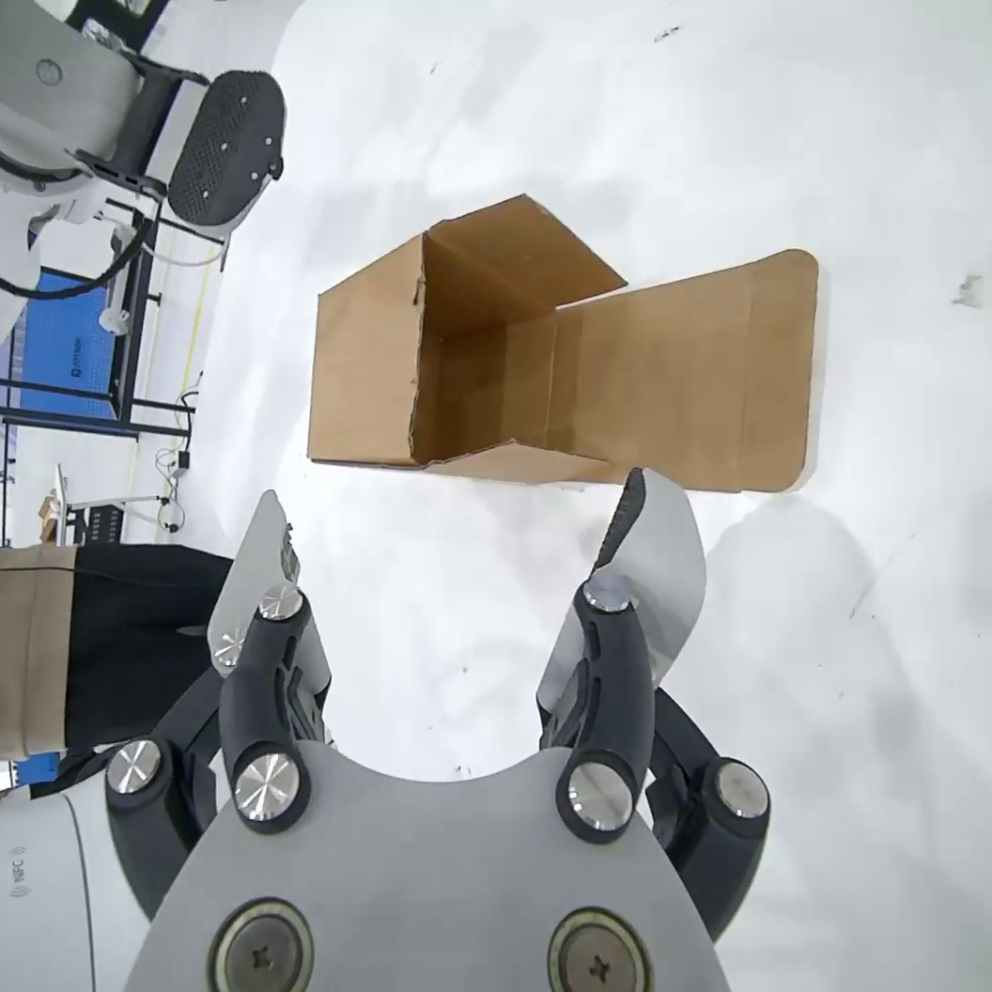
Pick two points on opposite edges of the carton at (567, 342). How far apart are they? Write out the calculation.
Real span: about 19.3 cm
Endpoints: (317, 323), (811, 361)
Span in pixels = sqrt((811 - 317)^2 + (361 - 323)^2) = 495 px
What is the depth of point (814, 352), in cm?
13.4
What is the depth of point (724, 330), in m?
0.15
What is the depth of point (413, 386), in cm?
15.7
